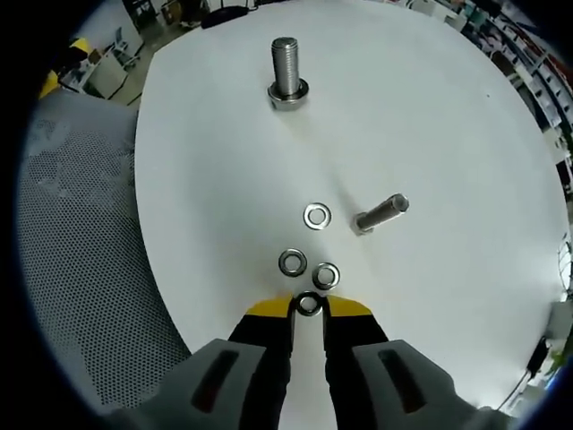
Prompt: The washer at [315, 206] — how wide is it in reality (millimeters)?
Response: I'd put it at 20 millimetres.

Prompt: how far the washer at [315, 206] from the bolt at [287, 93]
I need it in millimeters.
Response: Estimated: 100 millimetres.

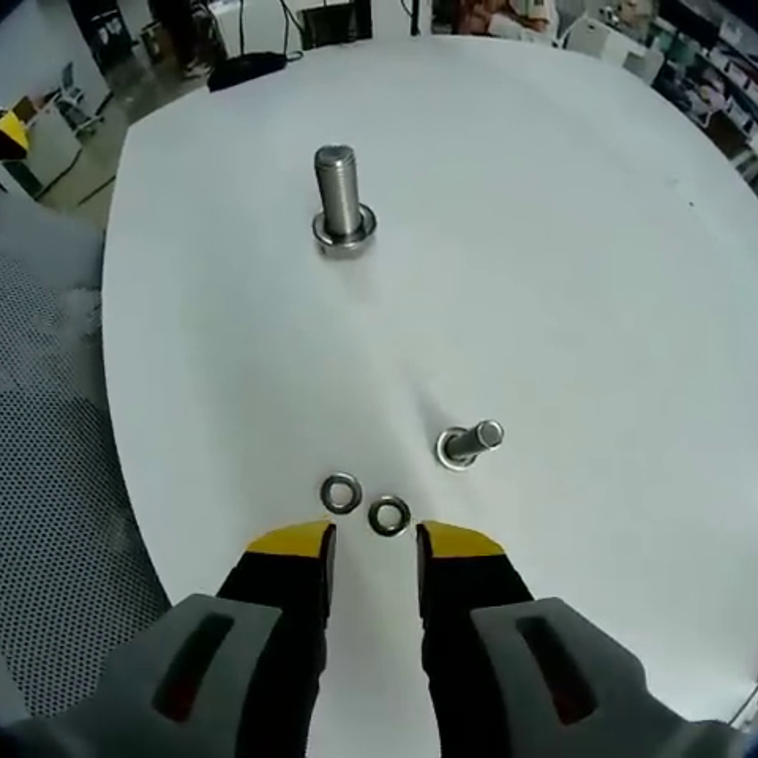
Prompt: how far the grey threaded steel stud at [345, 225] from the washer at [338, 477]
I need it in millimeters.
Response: Estimated: 132 millimetres.

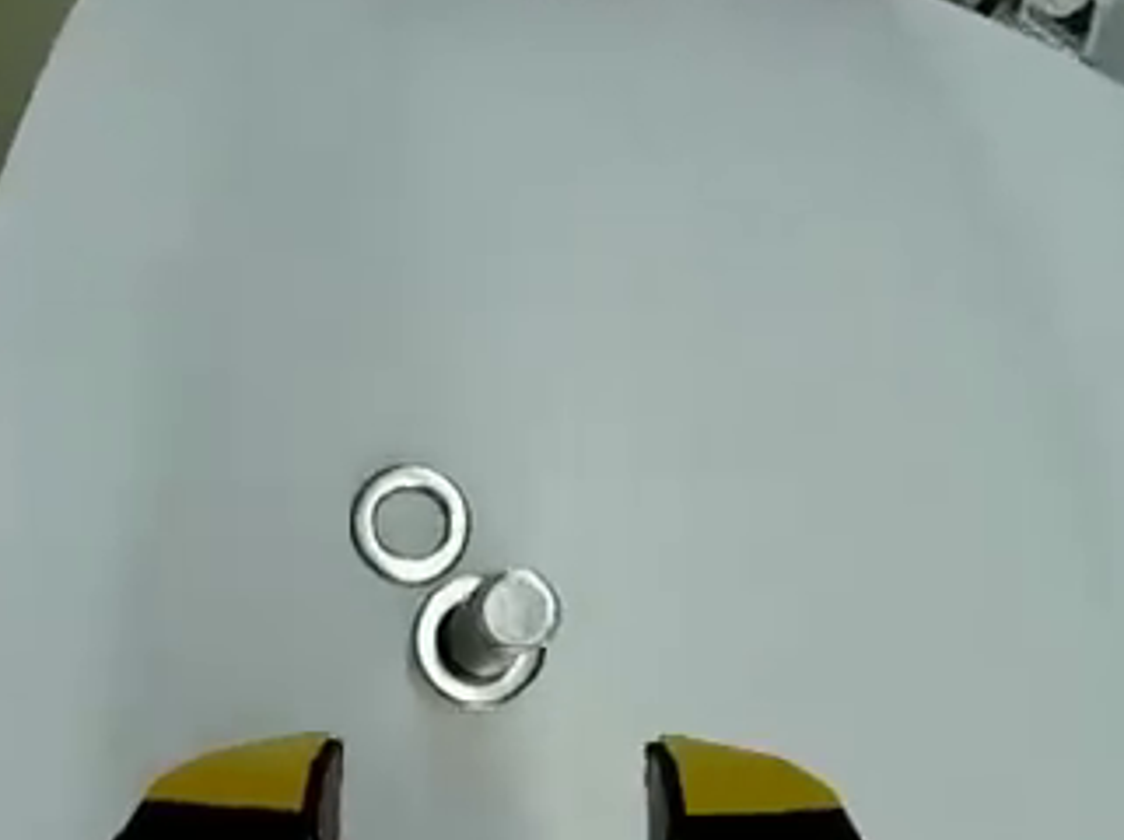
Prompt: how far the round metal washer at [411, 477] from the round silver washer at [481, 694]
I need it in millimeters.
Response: Estimated: 71 millimetres.

